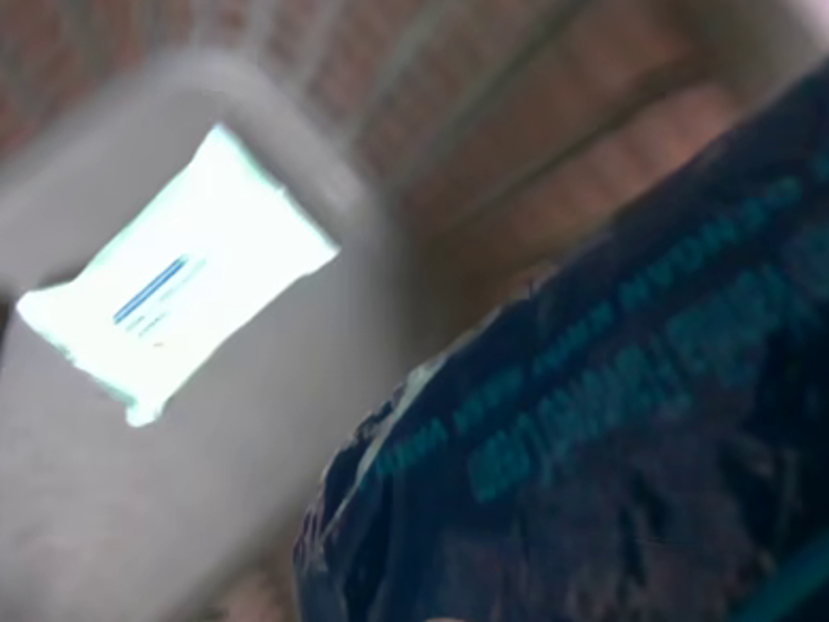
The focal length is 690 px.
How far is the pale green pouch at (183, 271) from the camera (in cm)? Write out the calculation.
True span ≈ 14.1 cm
Endpoints: (78, 367), (280, 184)
Span in pixels = √((280 − 78)² + (367 − 184)²) = 273 px
Distance = focal length × true span / span in pixels = 690 × 14.1 / 273 = 35.6 cm
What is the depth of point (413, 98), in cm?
29.9
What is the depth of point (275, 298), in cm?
37.6
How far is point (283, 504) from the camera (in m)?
0.371
